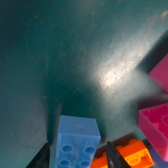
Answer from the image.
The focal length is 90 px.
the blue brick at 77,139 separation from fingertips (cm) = 3.2
